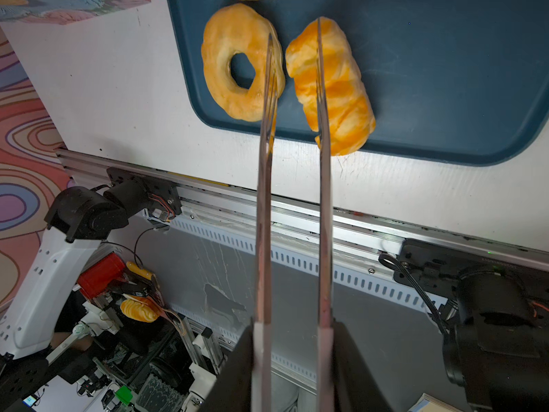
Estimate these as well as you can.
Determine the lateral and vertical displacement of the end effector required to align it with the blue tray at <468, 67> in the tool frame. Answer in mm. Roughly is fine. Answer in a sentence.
It's 151mm right and 99mm up.

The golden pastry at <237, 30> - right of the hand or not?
No

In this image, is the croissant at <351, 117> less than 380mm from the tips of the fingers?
Yes

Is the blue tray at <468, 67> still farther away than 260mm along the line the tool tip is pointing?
No

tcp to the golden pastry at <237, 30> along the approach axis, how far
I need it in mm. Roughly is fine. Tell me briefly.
Around 222mm to go.

